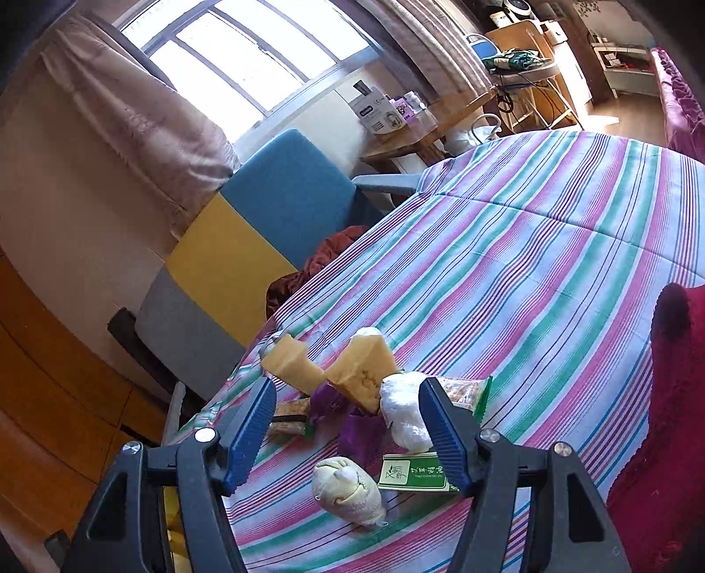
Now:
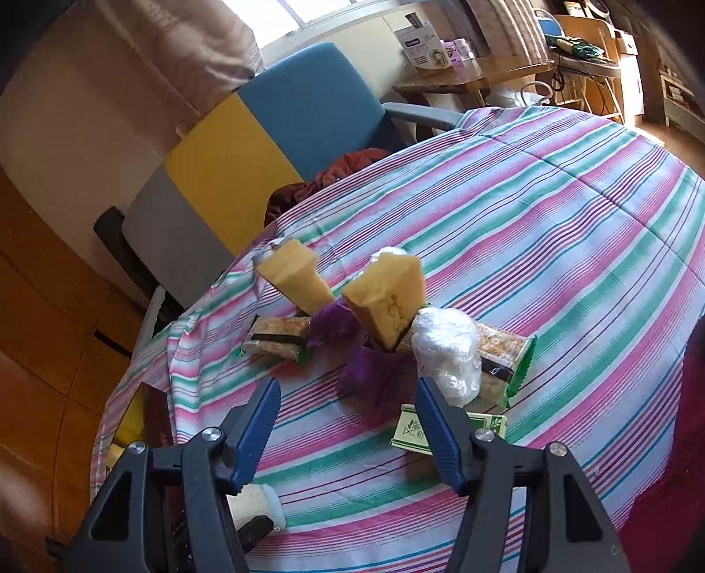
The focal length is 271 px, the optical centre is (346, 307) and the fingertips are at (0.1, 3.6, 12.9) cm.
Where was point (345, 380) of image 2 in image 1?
[340, 445]
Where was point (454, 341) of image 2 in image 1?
[412, 398]
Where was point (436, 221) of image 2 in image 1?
[405, 292]
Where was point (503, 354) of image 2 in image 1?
[462, 399]
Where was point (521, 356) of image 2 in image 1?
[478, 397]
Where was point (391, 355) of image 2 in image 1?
[374, 417]
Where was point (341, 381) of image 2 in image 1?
[339, 446]
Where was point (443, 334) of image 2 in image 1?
[403, 394]
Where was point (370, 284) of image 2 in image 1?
[344, 365]
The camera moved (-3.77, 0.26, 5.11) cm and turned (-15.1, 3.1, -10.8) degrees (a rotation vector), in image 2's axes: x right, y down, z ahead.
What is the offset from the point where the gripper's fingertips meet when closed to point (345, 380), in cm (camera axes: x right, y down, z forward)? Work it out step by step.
In image 1: (340, 445)
Lens distortion: too large to triangulate
Estimated depth ≈ 21.9 cm
Right of the camera = (x - centre x) * depth / focal length = (345 - 346) * 21.9 / 271 = -0.1 cm
Down from the camera = (y - centre y) * depth / focal length = (380 - 307) * 21.9 / 271 = 5.9 cm
From the fingertips = (right, down, depth) - fingertips = (-0.1, 5.9, 21.9) - (0.1, 3.6, 12.9) = (-0.2, 2.3, 9.0) cm
Is that point where the fingertips would close? no
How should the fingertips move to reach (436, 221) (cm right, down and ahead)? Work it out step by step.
In image 1: (405, 292)
Lens distortion: too large to triangulate
Estimated depth ≈ 30.5 cm
Right of the camera ≈ 10.9 cm
Down from the camera ≈ -10.4 cm
From the fingertips = (right, down, depth) - fingertips = (10.9, -10.4, 30.5) - (0.1, 3.6, 12.9) = (10.8, -14.0, 17.6) cm
Is that point where the fingertips would close? no
